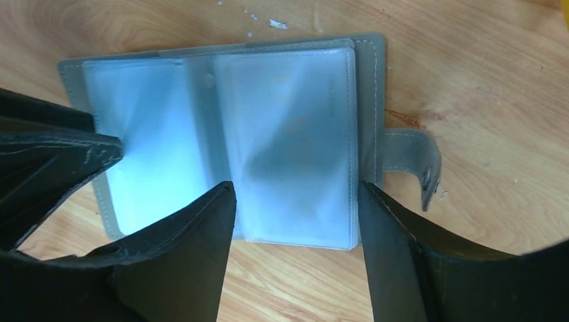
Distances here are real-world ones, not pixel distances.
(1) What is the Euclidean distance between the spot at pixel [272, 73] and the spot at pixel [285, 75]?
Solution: approximately 0.006 meters
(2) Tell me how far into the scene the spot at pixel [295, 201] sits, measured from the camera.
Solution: approximately 0.159 meters
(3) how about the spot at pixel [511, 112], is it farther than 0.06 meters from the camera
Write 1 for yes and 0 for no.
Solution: 1
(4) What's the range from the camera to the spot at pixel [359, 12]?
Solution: approximately 0.129 meters
